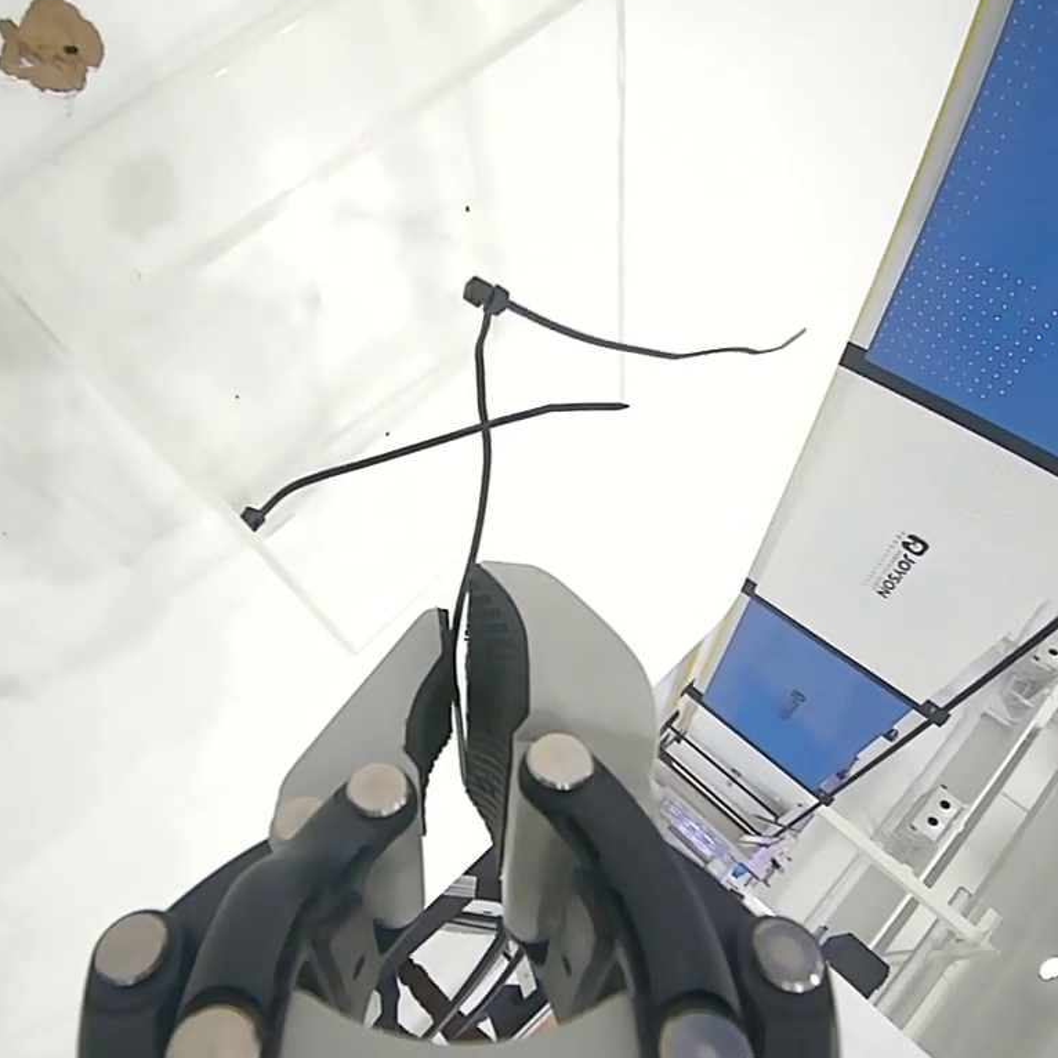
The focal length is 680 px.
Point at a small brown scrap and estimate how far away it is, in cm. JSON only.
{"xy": [47, 43], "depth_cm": 9.7}
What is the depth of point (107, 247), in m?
0.12
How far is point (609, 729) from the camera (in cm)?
9.0
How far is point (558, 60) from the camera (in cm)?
16.5
